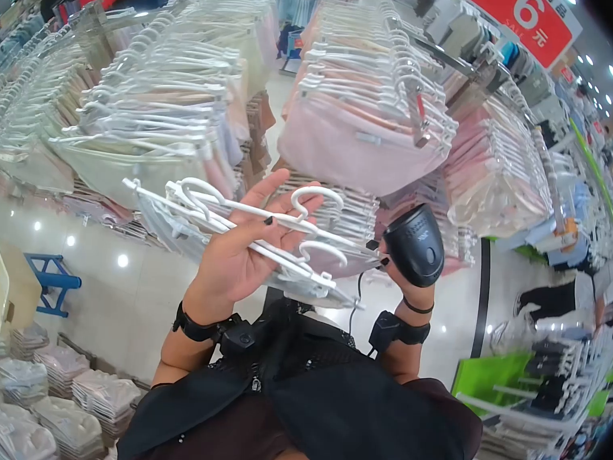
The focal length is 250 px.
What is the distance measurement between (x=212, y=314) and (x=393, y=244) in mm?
199

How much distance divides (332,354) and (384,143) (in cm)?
32.7

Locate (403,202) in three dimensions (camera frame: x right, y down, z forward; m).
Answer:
(0.324, -0.092, 0.775)

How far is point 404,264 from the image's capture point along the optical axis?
0.244 m

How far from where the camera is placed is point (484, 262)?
181.8 centimetres

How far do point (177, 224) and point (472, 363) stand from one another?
2.357 meters

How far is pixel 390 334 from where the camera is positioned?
0.332m

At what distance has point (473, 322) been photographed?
5.547 ft

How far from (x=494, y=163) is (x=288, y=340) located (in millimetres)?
510

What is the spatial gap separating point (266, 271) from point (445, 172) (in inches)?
21.84

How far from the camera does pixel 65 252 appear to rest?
46.15 inches

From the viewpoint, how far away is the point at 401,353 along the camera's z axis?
340mm

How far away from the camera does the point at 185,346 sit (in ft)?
0.894

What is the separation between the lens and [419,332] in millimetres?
319

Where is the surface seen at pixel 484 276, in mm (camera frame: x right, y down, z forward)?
(1661, 409, 1812)

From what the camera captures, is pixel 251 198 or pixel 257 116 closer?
pixel 251 198

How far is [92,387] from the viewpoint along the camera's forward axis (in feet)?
2.122

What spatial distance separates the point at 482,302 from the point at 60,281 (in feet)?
11.361

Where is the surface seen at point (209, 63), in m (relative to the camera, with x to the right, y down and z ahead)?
(-0.143, -0.262, 0.297)
